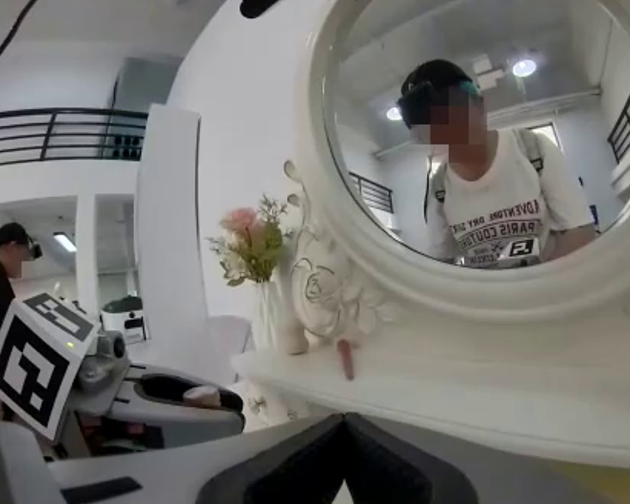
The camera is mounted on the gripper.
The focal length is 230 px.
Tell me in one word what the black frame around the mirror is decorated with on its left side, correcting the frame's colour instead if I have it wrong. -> White
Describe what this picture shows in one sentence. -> A gripper's dark jaws point toward a white dressing table with an ornate mirror reflecting a person in a printed white shirt, beside a vase of flowers, while another person and a device with black-and-white markers are at the left.
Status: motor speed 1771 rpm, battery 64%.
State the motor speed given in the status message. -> The motor speed is 1771 rpm.
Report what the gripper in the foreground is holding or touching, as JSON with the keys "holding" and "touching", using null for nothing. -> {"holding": null, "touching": null}
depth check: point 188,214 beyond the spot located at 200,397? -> yep
